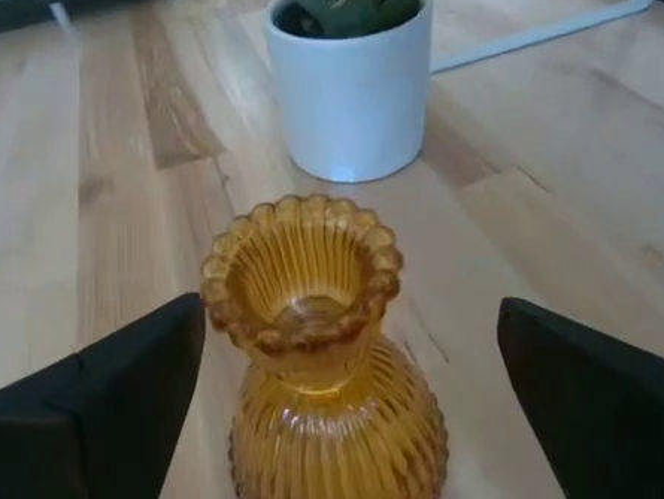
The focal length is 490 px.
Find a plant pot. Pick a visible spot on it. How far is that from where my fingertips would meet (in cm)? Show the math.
Where the fingertips would meet: at (354, 316), depth ≈ 10.9 cm
Plant pot: at (352, 82), depth ≈ 20.0 cm
Forward = object depth - fingertip depth = 20.0 - 10.9 = 9.1 cm
Right of the fingertips ≈ 0.8 cm
Down from the fingertips ≈ -8.0 cm
Distance = √(forward² + right² + down²) = √(9.1² + 0.8² + (-8.0)²) = 12.1 cm
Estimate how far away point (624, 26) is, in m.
0.315
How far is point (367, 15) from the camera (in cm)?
20.2
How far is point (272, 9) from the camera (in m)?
0.210
